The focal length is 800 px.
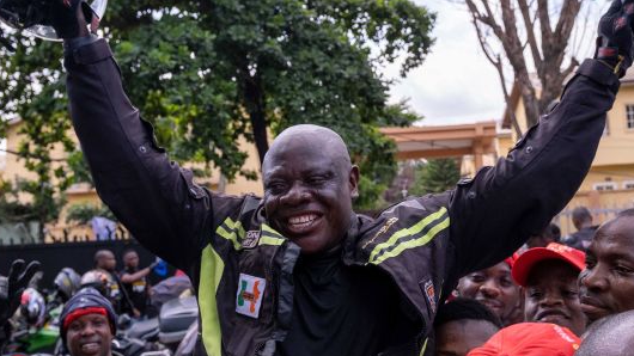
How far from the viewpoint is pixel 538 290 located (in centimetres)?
304

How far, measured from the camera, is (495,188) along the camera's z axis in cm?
217

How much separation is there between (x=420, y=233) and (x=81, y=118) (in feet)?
3.14

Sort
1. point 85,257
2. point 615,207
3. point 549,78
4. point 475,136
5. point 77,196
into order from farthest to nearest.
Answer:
point 77,196 → point 475,136 → point 615,207 → point 85,257 → point 549,78

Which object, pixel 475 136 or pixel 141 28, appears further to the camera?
pixel 475 136

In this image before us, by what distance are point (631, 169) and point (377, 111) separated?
27.6 m

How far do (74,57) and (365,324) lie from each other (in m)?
1.05

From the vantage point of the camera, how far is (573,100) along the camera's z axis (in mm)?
2143

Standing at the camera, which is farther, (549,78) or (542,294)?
(549,78)

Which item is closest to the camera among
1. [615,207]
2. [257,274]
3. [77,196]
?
[257,274]

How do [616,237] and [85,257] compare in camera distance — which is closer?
[616,237]

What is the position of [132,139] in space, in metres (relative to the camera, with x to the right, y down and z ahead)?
(-0.50, -0.11, 2.18)

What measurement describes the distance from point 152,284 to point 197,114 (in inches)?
106

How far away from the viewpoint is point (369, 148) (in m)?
14.2

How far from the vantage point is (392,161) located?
51.0ft

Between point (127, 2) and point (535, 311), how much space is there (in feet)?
34.5

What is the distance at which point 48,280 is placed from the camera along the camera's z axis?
565 inches

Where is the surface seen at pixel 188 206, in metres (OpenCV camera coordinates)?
(-0.36, 0.08, 2.29)

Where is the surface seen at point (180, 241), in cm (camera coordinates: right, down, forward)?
(-39, 18, 232)

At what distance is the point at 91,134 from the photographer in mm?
2137

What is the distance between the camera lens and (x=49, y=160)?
14.5m

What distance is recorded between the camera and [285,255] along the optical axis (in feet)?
7.08

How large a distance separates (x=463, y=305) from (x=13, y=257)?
13.3 meters
